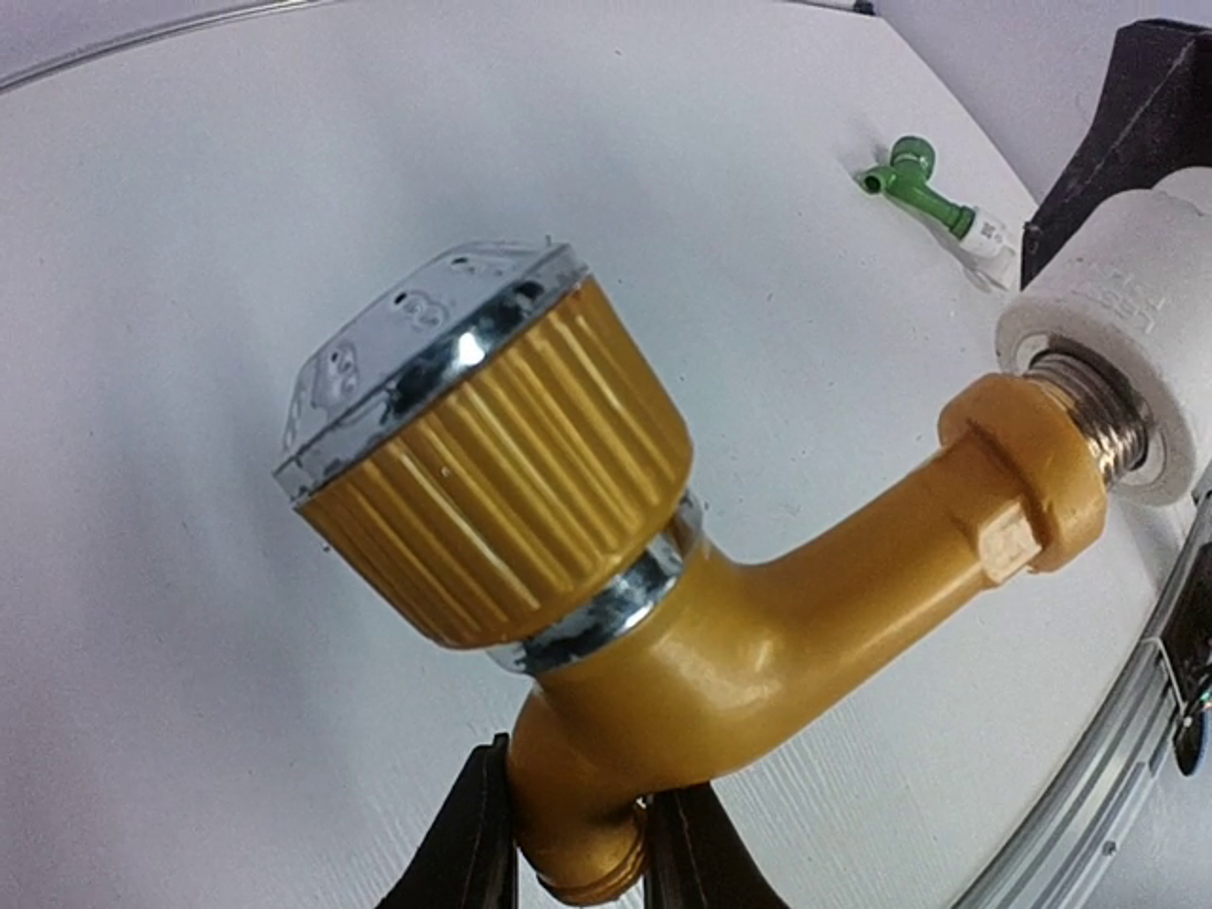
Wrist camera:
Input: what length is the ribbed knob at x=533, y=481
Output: 3.4 cm end to end.
